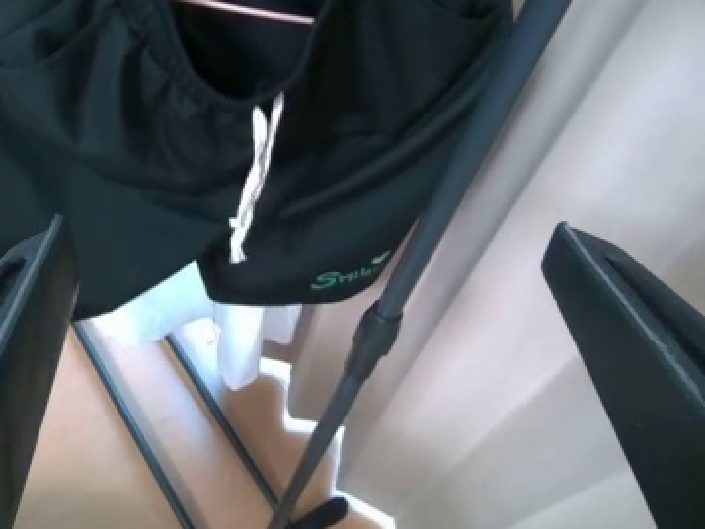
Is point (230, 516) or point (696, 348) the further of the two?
point (230, 516)

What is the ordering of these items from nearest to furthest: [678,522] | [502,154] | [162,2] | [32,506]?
[678,522]
[162,2]
[502,154]
[32,506]

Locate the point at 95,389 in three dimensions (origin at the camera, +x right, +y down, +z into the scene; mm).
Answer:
(-533, 261, 1253)

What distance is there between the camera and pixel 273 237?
58.5cm

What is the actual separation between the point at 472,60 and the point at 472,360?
1.320 feet

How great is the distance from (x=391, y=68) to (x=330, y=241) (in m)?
0.172

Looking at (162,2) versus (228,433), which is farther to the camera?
(228,433)

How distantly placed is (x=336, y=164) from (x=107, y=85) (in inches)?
7.66

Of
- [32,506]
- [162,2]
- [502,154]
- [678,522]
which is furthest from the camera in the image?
[32,506]

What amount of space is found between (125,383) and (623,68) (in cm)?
109.6

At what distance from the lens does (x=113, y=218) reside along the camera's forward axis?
547mm

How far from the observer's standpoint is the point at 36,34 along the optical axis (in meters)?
0.408

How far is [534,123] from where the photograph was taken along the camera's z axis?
23.21 inches

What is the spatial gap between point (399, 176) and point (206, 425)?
0.881 m

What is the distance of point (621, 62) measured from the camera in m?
0.499

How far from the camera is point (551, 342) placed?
0.692 m

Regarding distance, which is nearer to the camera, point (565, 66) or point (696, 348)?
point (696, 348)

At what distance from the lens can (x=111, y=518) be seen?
1120 millimetres

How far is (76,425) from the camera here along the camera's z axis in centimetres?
119.9

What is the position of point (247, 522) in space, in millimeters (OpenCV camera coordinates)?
(-200, 491, 1180)

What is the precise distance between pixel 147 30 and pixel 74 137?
0.310 feet

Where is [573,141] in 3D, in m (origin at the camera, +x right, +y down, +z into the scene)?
(0.182, -0.103, 0.561)

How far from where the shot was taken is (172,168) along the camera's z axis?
480 mm
